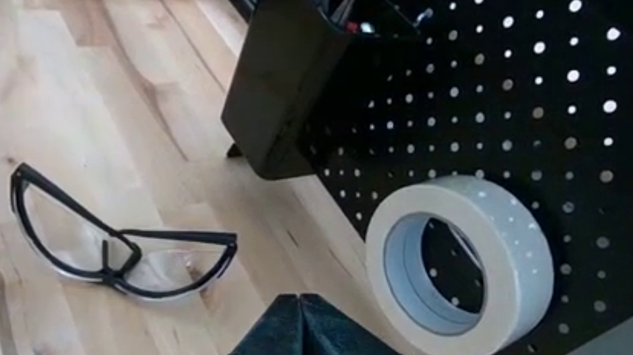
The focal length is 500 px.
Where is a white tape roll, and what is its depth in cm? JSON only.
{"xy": [460, 337], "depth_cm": 30.2}
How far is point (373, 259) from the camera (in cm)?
35.2
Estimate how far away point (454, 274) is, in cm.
32.7
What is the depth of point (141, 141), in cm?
43.8
